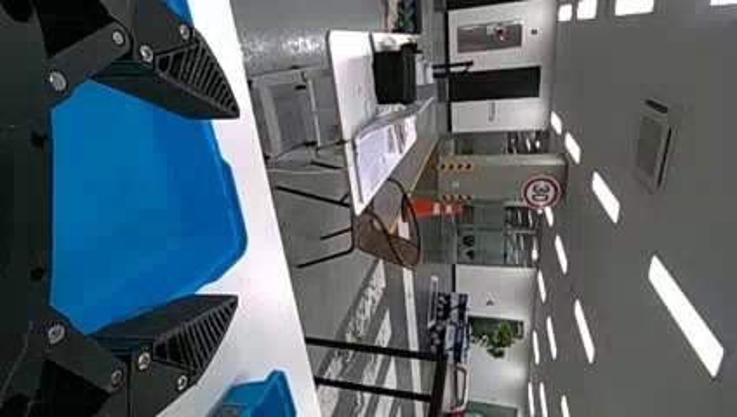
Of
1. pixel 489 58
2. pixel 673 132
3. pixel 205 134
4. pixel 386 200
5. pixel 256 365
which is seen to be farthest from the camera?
pixel 489 58

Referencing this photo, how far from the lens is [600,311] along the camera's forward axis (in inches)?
206.98

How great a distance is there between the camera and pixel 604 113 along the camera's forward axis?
17.283 feet

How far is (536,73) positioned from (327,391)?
26.920ft

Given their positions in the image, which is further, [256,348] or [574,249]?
[574,249]

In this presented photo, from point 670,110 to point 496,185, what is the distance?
4.676 m

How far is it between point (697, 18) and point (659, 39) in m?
0.646

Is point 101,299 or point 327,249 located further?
point 327,249

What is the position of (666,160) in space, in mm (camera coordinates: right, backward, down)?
(2733, -3419, -427)

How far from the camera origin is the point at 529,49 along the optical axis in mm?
8244

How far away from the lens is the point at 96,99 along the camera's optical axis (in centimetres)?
36.9

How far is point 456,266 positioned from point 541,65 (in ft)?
17.303

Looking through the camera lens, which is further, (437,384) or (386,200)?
(386,200)

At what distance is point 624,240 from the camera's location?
4.459m

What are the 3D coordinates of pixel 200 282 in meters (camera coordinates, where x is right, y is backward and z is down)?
(-0.188, -0.418, 0.084)

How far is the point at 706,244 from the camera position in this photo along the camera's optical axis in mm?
2839

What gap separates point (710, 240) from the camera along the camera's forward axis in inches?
110.51

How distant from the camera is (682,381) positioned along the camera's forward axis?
125.29 inches

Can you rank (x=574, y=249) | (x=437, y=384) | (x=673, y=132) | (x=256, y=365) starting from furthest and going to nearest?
1. (x=574, y=249)
2. (x=673, y=132)
3. (x=437, y=384)
4. (x=256, y=365)

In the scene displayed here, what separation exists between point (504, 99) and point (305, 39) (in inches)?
292.58

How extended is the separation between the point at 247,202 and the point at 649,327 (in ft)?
15.069

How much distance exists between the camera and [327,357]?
2.863m

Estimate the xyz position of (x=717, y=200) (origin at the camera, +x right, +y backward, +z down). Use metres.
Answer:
(2.546, -2.725, -0.047)
